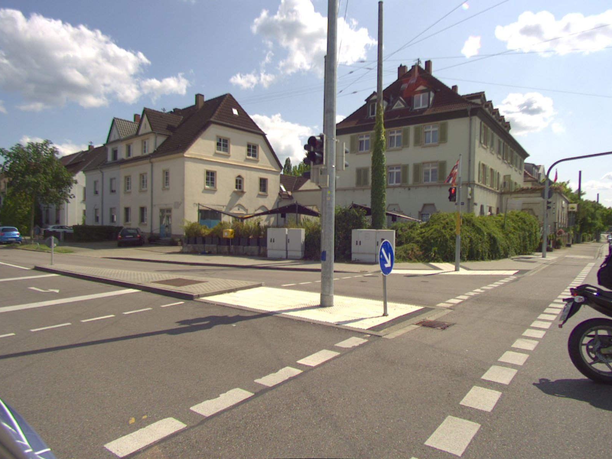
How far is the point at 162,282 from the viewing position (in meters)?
9.72

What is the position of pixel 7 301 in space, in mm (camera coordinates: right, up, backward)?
(-6181, -1446, -8051)

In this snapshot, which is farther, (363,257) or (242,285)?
(363,257)

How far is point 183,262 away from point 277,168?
21.6 meters

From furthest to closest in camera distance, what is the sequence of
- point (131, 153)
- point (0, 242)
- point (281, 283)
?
1. point (131, 153)
2. point (0, 242)
3. point (281, 283)

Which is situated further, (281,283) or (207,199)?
(207,199)

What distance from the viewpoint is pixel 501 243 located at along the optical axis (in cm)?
1847

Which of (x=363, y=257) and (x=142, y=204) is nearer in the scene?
(x=363, y=257)

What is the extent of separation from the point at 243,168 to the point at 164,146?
23.0 feet

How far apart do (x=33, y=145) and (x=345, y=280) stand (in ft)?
94.5

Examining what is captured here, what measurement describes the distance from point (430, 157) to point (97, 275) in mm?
25744

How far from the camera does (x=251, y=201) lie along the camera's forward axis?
35466 mm

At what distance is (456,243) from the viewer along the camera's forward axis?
57.1 ft

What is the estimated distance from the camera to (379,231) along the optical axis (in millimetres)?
17217

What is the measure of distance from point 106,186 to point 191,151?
15.3m

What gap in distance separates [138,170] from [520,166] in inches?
1609

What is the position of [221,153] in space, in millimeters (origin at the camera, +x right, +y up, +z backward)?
(-7239, 6409, -33065)

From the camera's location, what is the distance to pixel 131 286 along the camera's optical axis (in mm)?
9625

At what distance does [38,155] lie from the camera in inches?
1127

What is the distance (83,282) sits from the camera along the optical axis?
10.4 m

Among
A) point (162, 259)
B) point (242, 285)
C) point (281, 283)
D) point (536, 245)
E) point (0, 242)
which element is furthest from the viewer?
point (0, 242)

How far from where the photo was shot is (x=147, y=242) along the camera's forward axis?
34.2 metres

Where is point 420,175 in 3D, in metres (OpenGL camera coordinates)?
(9.25, 4.20, -30.58)
